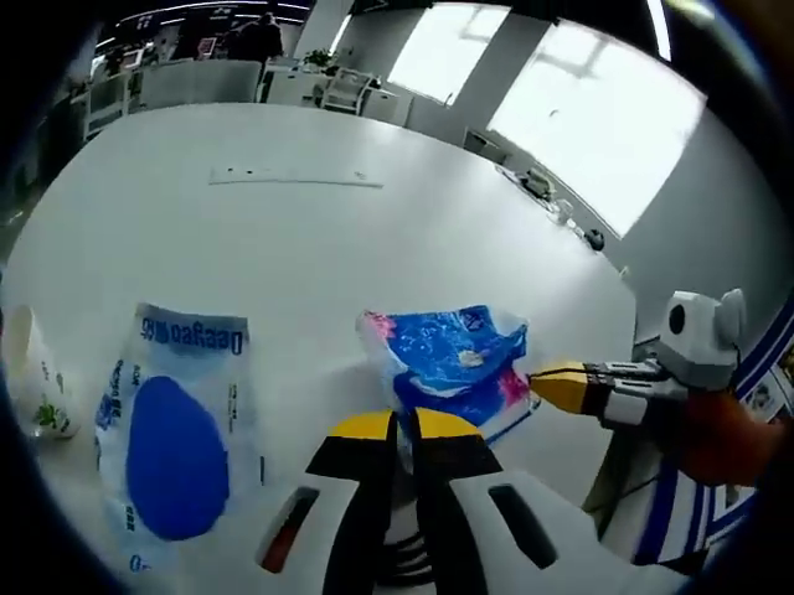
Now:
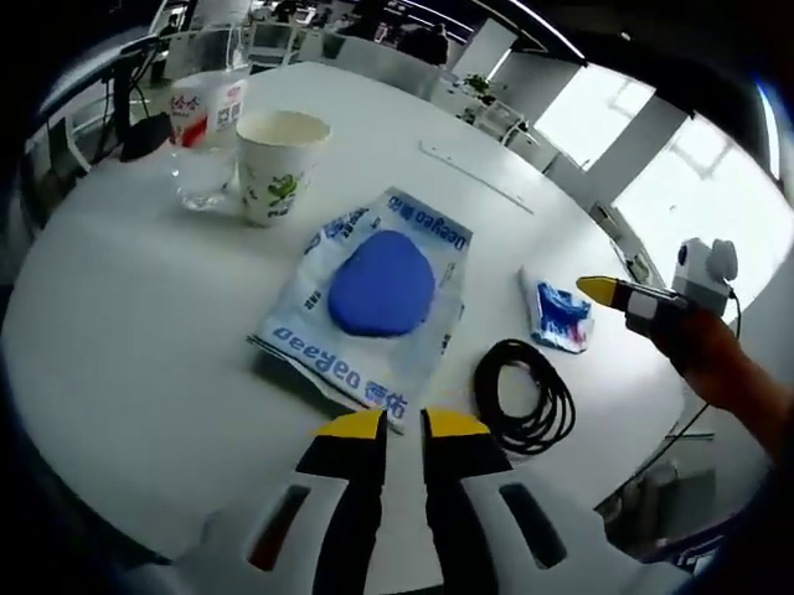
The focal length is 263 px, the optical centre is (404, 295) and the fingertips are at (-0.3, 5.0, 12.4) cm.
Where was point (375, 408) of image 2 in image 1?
out of view
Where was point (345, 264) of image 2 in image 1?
[128, 459]
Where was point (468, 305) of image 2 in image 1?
[273, 444]
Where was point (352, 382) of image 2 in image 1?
out of view
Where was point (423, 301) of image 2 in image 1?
[220, 463]
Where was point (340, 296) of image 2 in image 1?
[142, 504]
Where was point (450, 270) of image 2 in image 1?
[234, 400]
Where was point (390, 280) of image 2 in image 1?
[169, 460]
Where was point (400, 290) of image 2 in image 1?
[183, 468]
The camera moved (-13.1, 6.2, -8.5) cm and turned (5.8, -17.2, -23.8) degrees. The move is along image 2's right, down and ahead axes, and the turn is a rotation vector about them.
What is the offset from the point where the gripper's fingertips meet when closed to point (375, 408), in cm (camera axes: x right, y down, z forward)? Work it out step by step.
Match in image 1: out of view, so can't triangulate
Depth ≈ 13.5 cm
Right of the camera ≈ -1.6 cm
Down from the camera ≈ 6.3 cm
From the fingertips = (right, down, depth) - fingertips = (-1.6, 6.3, 13.5) - (-0.3, 5.0, 12.4) = (-1.3, 1.3, 1.1) cm
If I closed now, would that point be between the fingertips? maybe
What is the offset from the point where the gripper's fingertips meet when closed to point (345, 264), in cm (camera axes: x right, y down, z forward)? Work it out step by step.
Match in image 1: (128, 459)
Lens distortion: too large to triangulate
Depth ≈ 19.3 cm
Right of the camera ≈ -4.5 cm
Down from the camera ≈ -2.3 cm
From the fingertips = (right, down, depth) - fingertips = (-4.5, -2.3, 19.3) - (-0.3, 5.0, 12.4) = (-4.2, -7.3, 6.9) cm
If I closed now, would that point be between the fingertips? no
